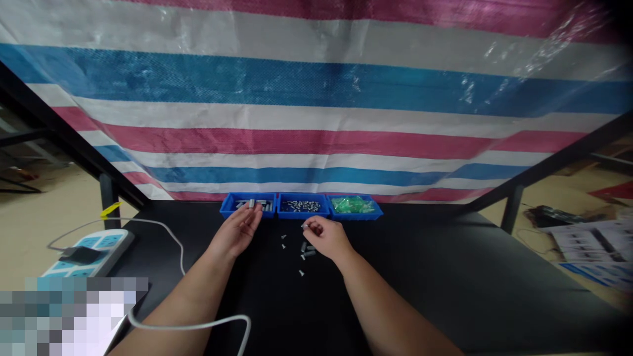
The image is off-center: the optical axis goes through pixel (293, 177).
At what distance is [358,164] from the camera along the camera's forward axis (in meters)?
0.401

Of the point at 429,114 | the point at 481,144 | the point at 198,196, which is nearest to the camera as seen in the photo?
the point at 429,114

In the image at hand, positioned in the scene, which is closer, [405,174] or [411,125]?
[411,125]

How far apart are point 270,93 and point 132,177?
0.661m

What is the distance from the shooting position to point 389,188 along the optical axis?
0.484m

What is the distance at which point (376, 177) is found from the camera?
0.439 m

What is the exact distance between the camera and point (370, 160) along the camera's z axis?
0.393 m

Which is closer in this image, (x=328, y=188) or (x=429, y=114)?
(x=429, y=114)

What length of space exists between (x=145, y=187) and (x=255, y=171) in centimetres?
55.6

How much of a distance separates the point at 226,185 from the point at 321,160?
0.287 metres

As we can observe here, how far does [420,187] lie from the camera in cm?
50.4

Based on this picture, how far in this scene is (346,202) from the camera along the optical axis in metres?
0.453

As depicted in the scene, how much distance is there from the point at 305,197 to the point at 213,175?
28.5cm

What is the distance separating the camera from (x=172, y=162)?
0.363m

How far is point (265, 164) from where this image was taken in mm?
383

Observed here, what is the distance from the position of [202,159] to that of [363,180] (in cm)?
43.1

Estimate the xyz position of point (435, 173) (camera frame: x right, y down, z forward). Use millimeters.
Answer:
(407, -14, 443)

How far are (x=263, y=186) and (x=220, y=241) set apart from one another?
0.701 feet

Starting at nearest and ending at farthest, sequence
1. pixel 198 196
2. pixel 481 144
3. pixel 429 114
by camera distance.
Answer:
1. pixel 429 114
2. pixel 481 144
3. pixel 198 196

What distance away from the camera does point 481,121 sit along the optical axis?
32.0 cm

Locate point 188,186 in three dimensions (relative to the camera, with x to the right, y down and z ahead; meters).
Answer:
(-0.305, 0.034, 0.450)

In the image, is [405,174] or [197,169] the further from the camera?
[405,174]

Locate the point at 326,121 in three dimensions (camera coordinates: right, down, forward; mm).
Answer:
(65, -143, 302)
